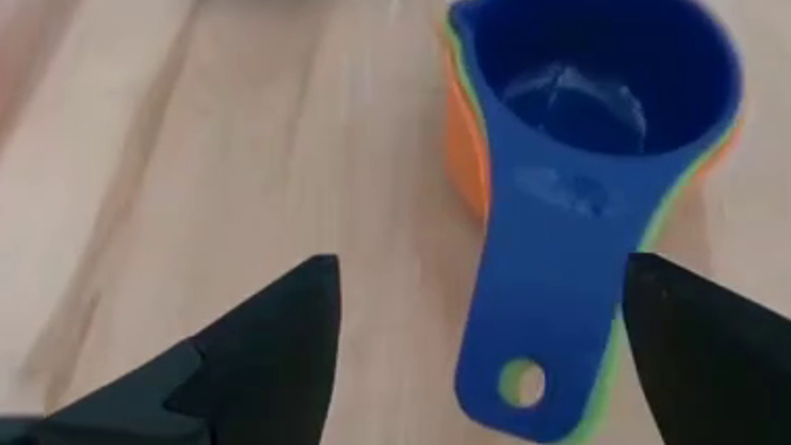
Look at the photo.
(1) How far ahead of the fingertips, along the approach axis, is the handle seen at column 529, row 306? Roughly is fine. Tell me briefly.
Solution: Around 0.03 m forward.
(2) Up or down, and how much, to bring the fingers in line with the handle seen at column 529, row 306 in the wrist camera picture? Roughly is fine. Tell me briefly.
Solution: Roughly 0.02 m down.
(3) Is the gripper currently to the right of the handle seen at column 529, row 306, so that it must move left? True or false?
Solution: False
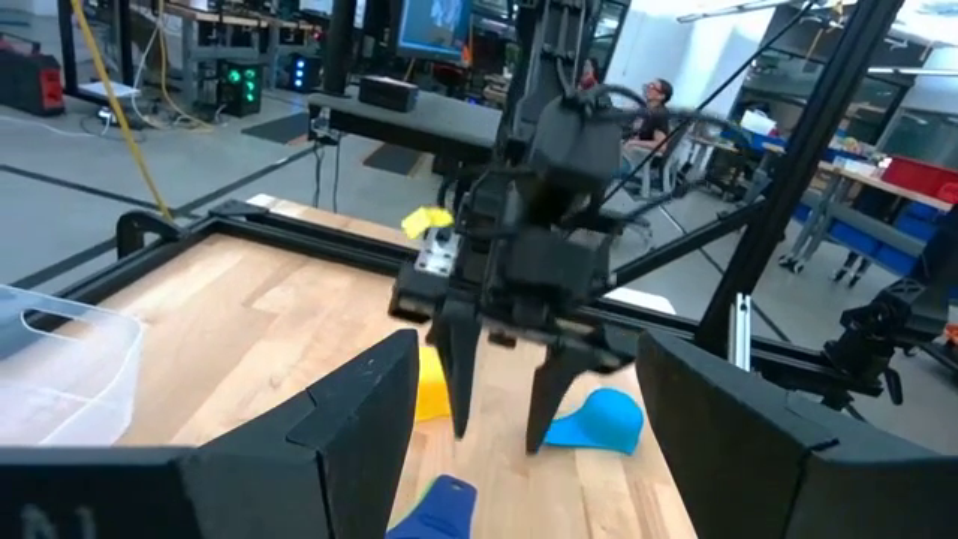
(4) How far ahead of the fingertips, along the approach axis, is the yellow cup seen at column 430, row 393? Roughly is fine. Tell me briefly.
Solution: Around 0.29 m forward.
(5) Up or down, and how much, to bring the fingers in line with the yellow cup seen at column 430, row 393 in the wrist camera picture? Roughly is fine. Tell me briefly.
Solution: Roughly 0.20 m down.
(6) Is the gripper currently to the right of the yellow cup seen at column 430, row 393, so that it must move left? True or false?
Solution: True
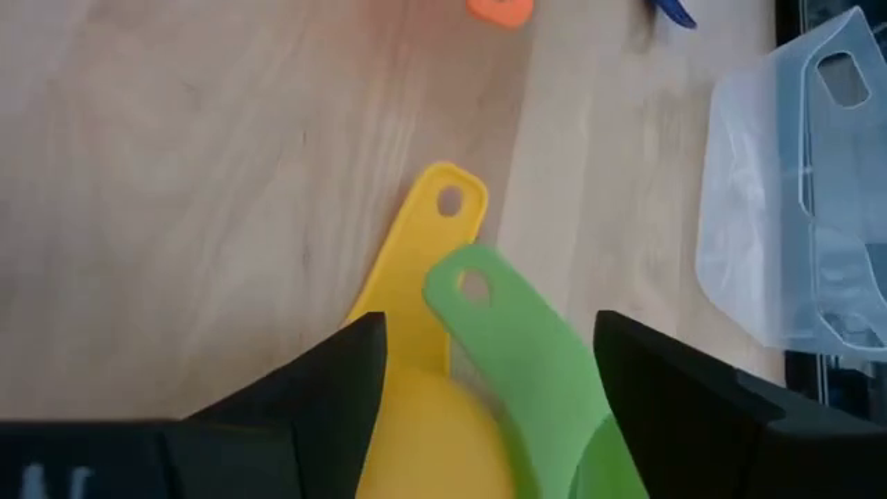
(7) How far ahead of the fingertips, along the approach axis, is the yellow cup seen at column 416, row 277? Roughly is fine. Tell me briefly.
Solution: Around 0.04 m forward.
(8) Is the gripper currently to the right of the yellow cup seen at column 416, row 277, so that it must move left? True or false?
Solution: True
